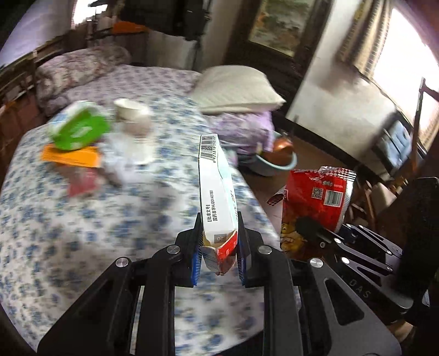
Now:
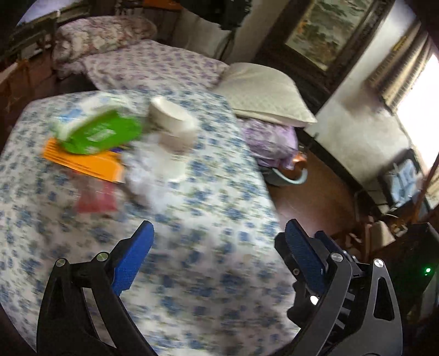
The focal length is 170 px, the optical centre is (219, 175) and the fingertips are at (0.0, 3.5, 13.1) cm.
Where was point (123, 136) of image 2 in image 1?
[97, 130]
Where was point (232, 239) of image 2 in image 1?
[197, 203]
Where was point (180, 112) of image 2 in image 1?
[136, 105]
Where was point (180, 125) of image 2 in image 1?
[136, 113]
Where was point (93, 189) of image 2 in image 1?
[79, 176]
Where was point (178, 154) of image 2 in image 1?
[139, 137]
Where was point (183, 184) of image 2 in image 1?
[151, 165]
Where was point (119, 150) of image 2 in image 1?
[96, 143]
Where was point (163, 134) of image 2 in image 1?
[125, 123]
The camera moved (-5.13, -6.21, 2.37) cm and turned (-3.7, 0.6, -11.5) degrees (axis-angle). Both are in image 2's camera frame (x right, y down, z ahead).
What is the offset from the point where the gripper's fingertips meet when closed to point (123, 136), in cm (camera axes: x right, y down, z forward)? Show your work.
In image 1: (97, 130)
Lens distortion: too large to triangulate
Estimated depth ≈ 14.3 cm
Right of the camera ≈ -9.4 cm
Down from the camera ≈ -3.8 cm
From the fingertips = (right, down, depth) - fingertips = (-9.4, -3.8, 14.3) - (0.0, 3.5, 13.1) = (-9.4, -7.3, 1.2) cm
Between the fingers? no
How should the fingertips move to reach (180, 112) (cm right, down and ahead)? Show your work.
In image 1: (136, 105)
Lens distortion: too large to triangulate
Estimated depth ≈ 15.8 cm
Right of the camera ≈ -3.9 cm
Down from the camera ≈ -6.3 cm
From the fingertips = (right, down, depth) - fingertips = (-3.9, -6.3, 15.8) - (0.0, 3.5, 13.1) = (-3.9, -9.8, 2.7) cm
Between the fingers? no
